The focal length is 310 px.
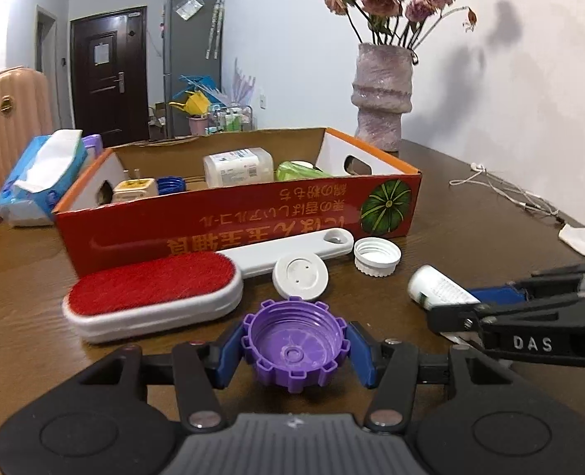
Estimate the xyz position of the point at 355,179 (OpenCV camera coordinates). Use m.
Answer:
(0.053, -0.049, 0.256)

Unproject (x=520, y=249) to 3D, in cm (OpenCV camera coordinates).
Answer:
(27.7, 1.2, 30.2)

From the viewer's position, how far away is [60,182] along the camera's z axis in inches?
12.27

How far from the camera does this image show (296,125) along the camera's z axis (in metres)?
1.50

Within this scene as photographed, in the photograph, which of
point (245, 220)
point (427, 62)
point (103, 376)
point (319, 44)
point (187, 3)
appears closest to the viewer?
point (103, 376)

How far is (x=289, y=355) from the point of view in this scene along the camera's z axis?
0.464ft

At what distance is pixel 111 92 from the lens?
11.737 ft

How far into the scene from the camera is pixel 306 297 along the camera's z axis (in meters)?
0.21

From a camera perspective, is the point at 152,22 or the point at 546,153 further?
the point at 152,22

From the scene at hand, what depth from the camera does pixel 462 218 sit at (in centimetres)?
36.4

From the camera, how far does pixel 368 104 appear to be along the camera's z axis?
59.5 centimetres

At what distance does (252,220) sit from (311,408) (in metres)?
0.15

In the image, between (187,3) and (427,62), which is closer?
(427,62)

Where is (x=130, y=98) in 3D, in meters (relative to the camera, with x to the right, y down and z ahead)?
(-2.356, -2.051, 3.756)

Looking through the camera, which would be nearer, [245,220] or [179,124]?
[245,220]

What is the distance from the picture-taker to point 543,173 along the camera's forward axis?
0.47m

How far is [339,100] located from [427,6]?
736 mm

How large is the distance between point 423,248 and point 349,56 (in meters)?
0.99

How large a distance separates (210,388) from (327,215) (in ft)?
0.68

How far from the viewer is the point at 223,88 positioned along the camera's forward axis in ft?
8.64

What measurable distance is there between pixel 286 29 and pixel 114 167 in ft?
4.78

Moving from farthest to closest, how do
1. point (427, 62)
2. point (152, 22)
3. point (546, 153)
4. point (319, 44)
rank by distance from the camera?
point (152, 22)
point (319, 44)
point (427, 62)
point (546, 153)

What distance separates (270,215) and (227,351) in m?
0.15
